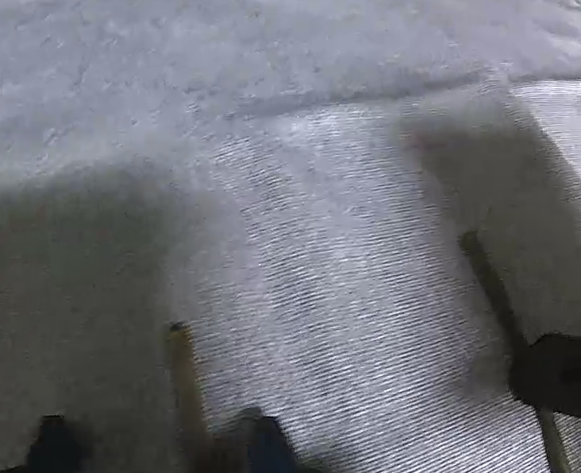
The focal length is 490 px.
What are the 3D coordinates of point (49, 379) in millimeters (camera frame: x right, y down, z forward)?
(-63, 38, 113)

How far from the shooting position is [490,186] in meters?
0.188

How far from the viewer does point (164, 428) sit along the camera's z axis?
0.116m

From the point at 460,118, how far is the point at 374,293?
101 mm

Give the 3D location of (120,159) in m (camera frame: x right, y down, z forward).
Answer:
(-0.054, -0.026, 0.151)

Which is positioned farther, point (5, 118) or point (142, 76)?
point (142, 76)

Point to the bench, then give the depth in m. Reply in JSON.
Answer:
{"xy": [77, 94], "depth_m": 0.160}

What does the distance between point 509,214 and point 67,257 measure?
0.537ft

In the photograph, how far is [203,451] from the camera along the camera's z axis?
116mm

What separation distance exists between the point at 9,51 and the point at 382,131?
0.495 feet

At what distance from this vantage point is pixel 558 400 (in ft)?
0.429

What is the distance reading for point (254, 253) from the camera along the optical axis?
0.478 ft

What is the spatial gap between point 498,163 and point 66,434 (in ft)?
0.624

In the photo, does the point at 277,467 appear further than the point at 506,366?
No

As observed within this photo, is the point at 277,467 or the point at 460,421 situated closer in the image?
the point at 277,467

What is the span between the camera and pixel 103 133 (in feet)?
0.505

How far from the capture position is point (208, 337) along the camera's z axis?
13.0cm

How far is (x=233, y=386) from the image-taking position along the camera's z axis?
12.6 centimetres
